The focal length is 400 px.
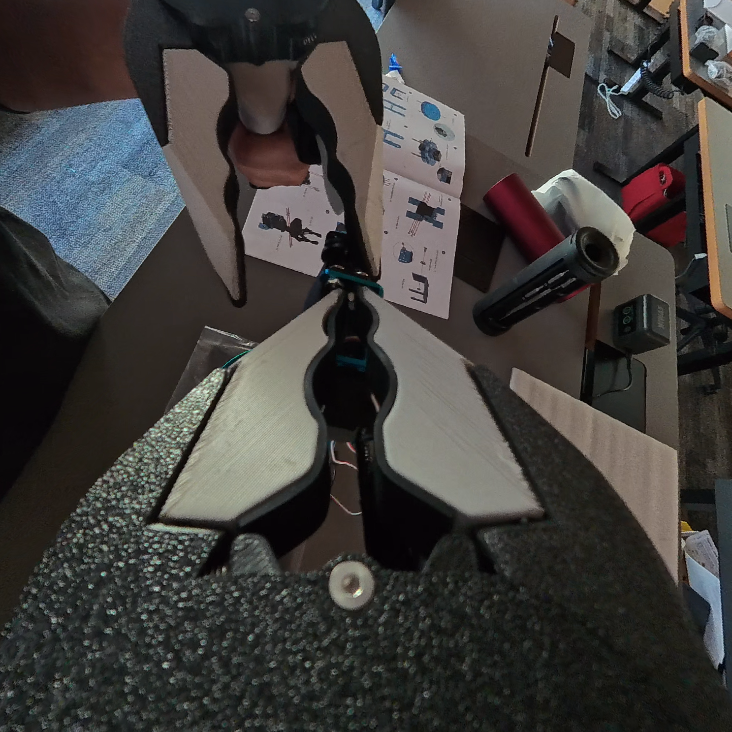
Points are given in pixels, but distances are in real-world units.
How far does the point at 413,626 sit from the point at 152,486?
48mm

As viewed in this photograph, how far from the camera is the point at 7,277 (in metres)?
0.264

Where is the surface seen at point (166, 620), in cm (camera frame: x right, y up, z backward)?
(-2.5, -3.0, -5.1)

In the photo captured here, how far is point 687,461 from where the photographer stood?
6.980 feet

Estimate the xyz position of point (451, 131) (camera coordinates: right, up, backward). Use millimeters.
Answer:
(142, 401, -637)

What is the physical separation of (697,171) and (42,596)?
7.829 ft

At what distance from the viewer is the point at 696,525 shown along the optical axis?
1992mm

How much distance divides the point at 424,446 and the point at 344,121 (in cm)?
14.0

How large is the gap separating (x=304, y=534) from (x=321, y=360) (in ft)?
0.129

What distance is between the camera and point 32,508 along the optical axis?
33.6 centimetres

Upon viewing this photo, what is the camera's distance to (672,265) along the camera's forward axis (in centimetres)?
73.2

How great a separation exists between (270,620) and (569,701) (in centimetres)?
3.4

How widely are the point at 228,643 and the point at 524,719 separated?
0.033 m

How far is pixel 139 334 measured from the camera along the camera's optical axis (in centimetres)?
39.7

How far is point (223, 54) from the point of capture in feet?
0.498

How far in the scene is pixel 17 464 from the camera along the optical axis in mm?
324

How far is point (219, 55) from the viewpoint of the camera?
0.150m

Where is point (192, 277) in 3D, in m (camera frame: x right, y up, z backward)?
(-0.196, 0.103, -0.431)
